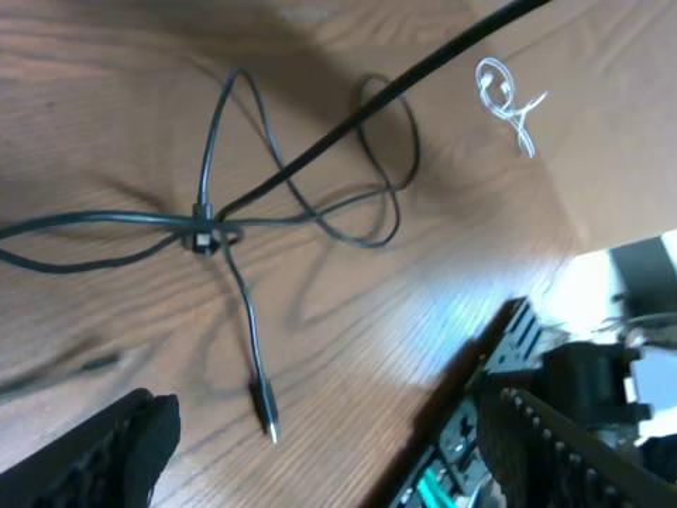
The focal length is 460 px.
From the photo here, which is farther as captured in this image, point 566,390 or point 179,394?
point 566,390

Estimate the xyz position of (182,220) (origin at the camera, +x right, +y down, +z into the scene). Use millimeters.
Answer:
(-111, -24, 325)

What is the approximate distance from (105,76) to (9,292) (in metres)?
0.16

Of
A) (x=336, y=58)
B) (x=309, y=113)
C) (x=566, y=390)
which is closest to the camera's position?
(x=566, y=390)

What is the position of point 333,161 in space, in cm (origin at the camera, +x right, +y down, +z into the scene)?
(-0.5, -9.3, 46.1)

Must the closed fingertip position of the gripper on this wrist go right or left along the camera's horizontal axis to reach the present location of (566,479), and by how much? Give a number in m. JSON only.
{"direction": "right", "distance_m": 0.038}

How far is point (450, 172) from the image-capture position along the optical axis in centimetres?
62.6

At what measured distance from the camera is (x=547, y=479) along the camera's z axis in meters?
0.08

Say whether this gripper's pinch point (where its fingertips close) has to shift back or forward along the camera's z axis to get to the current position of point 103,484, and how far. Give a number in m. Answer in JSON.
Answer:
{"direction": "back", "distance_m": 0.020}

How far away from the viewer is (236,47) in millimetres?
411

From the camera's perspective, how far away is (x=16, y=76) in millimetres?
276

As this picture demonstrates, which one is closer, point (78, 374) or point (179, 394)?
point (78, 374)

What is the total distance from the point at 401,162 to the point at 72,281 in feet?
1.26

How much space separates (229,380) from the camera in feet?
1.05

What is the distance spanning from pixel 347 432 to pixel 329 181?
231mm

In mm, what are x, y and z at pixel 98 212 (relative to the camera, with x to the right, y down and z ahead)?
(-153, -26, 287)

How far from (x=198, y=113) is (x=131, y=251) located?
13.1 cm

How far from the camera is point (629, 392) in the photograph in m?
0.36

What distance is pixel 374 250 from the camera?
46.8cm

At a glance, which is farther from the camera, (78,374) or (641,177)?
(641,177)

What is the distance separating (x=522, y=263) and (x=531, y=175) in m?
0.21

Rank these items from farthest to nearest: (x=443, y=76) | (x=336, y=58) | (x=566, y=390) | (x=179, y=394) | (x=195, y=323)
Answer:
1. (x=443, y=76)
2. (x=336, y=58)
3. (x=566, y=390)
4. (x=195, y=323)
5. (x=179, y=394)

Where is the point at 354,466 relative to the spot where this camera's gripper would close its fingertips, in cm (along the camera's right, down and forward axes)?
(1.6, 14.0, 27.9)

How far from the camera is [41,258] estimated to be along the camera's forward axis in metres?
0.26

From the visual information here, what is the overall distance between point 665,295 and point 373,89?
12.646 feet

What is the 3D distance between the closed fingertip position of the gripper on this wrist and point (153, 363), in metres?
0.23

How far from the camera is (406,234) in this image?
51.5cm
